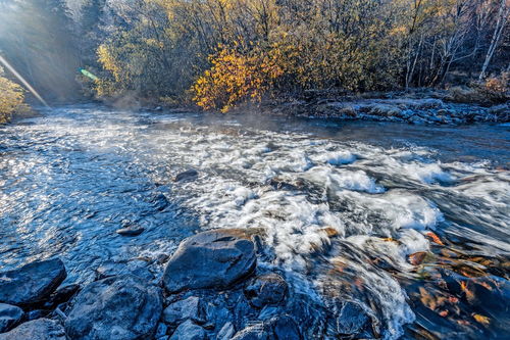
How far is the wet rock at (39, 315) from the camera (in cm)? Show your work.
Opposite edges: (26, 317), (48, 311)
Actual size ~ 26.5 cm
Size in the image = sqrt((48 - 26)**2 + (317 - 311)**2) = 23 px
Focal length ~ 240 px
Depth = focal length * actual size / size in the image = 240 * 26.5 / 23 = 276.5 cm
